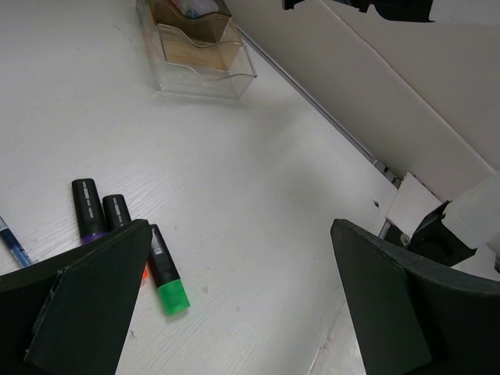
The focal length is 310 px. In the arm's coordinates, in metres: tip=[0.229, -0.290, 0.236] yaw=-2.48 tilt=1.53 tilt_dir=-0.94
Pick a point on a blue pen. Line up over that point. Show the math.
Blue pen: pixel (19, 254)
Going straight down, the gripper lands at: (152, 325)
Gap right in the picture ≈ -0.136 m
Gap up in the picture ≈ 0.050 m
Picture right, in the arm's axes = (cos(yaw), sin(yaw)) = (cos(-2.48), sin(-2.48)) = (-0.789, -0.614)
Picture up, in the arm's axes = (-sin(yaw), cos(yaw)) = (0.614, -0.789)
Move = gap right × picture right + gap up × picture up = -0.136 × (-0.789, -0.614) + 0.050 × (0.614, -0.789) = (0.138, 0.044) m
Goal = tip + move = (0.229, -0.290) + (0.138, 0.044) = (0.367, -0.246) m
Length of the move = √(0.138² + 0.044²) = 0.145 m
Lined up before the move (within 0.02 m)? 0.145 ≥ 0.02, so no
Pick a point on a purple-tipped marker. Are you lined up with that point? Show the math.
Purple-tipped marker: pixel (92, 226)
Going straight down, the gripper lands at: (152, 325)
Gap right in the picture ≈ -0.082 m
Gap up in the picture ≈ 0.088 m
Picture right, in the arm's axes = (cos(yaw), sin(yaw)) = (cos(-2.48), sin(-2.48)) = (-0.789, -0.614)
Picture up, in the arm's axes = (-sin(yaw), cos(yaw)) = (0.614, -0.789)
Move = gap right × picture right + gap up × picture up = -0.082 × (-0.789, -0.614) + 0.088 × (0.614, -0.789) = (0.119, -0.019) m
Goal = tip + move = (0.229, -0.290) + (0.119, -0.019) = (0.348, -0.309) m
Length of the move = √(0.119² + (-0.019)²) = 0.121 m
Lined up (within 0.02 m)? 0.121 ≥ 0.02, so no
